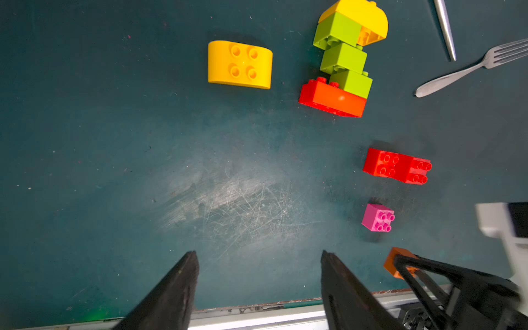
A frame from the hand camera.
Which of the pink lego brick at (378, 217) and the yellow brick at (239, 63) sits nearer to my fingertips?
Answer: yellow brick
